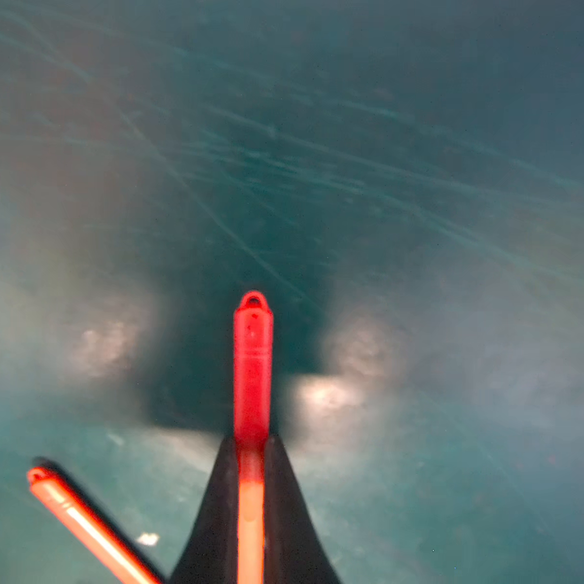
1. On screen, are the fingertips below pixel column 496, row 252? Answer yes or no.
yes
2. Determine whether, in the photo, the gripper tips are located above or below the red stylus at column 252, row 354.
below
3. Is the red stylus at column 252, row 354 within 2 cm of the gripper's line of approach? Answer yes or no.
no
